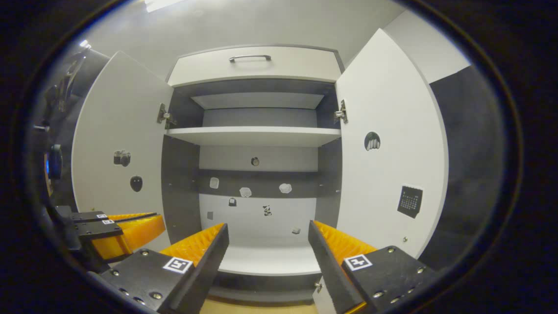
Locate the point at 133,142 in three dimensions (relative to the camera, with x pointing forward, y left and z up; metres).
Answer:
(0.249, 0.334, 0.040)

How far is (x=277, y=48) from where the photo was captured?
389mm

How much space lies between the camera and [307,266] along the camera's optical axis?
0.416m

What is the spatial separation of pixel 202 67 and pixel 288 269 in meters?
0.766

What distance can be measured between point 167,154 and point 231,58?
0.377m

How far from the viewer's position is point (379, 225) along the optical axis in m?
0.219

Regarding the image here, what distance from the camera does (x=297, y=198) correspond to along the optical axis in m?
0.642

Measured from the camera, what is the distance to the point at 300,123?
66.2 cm

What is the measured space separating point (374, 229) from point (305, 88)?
1.524ft

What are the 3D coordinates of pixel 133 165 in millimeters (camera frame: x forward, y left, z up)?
(252, 335, -22)

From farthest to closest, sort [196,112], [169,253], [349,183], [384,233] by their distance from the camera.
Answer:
1. [196,112]
2. [349,183]
3. [384,233]
4. [169,253]

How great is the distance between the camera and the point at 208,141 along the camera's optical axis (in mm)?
507

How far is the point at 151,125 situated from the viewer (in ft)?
1.009

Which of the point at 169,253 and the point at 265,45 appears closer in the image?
the point at 169,253

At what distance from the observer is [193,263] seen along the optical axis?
0.064 m

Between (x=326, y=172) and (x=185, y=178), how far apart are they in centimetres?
50.6

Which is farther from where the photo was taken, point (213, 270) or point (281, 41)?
point (281, 41)

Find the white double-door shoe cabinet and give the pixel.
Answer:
(256, 141)
